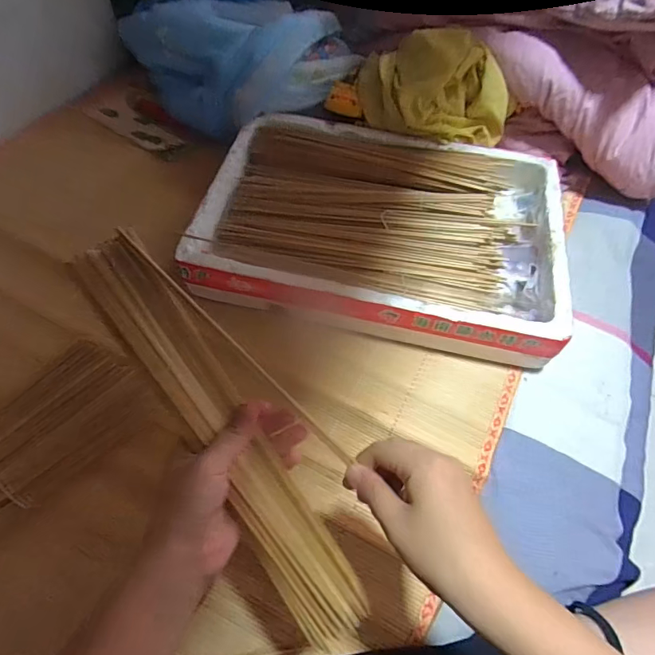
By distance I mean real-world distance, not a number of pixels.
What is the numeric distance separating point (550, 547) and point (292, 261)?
0.42 m

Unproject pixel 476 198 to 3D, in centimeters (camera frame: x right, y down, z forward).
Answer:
(21.1, -18.3, 63.5)

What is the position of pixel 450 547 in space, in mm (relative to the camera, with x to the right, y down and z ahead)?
(75, 133, 271)

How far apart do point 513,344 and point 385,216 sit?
0.779ft

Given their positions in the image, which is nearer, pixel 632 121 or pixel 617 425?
pixel 617 425

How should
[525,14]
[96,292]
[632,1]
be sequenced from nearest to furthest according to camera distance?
[96,292] < [632,1] < [525,14]

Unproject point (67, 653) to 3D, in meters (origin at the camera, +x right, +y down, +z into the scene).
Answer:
(-0.155, 0.195, 0.267)

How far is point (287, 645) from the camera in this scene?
16.71 inches

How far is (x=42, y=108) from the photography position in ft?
2.41

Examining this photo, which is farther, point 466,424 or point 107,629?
point 466,424

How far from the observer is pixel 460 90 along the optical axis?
674mm

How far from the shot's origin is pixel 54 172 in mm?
684

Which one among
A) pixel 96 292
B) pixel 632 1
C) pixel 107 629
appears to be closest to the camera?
pixel 107 629

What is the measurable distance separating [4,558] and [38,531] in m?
0.03

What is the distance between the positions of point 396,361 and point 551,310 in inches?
7.53

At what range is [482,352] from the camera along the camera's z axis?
1.834 feet

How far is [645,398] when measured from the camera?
61.0 cm

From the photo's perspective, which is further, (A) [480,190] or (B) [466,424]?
(A) [480,190]

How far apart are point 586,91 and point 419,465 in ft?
2.03

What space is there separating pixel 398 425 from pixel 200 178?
50.5 cm

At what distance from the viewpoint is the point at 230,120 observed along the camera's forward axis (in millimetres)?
705

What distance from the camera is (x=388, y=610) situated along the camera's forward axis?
437 millimetres

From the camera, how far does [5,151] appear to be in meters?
0.69
